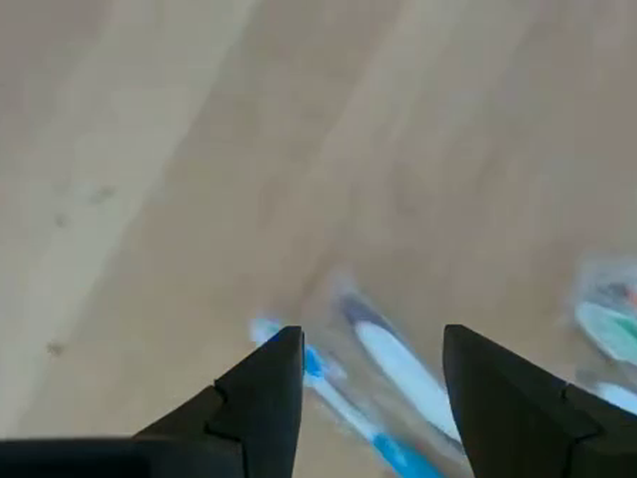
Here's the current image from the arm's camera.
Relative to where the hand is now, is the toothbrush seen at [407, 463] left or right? right
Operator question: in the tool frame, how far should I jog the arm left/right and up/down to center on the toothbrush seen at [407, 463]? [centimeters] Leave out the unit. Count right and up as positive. 2.2, -8.6
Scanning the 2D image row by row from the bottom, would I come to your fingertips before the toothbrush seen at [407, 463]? no
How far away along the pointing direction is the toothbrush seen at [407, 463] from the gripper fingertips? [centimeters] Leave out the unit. 5.2
